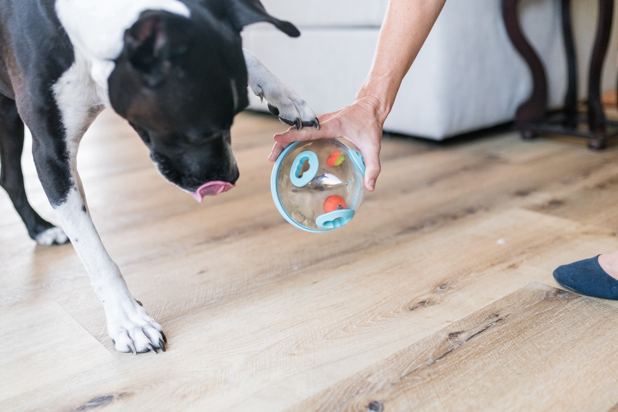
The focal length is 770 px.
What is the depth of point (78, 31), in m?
0.807
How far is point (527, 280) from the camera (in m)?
0.990
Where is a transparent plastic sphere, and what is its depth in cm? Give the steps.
Position in the image: (317, 183)
Endpoints: (277, 204), (362, 162)
Apparent span = √((362 - 277)² + (204 - 162)²) = 95 px
Physical span ≈ 11.8 cm
Distance from the camera = focal length × physical span / apparent span = 770 × 11.8 / 95 = 95.6 cm
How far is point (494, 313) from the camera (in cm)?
92.0
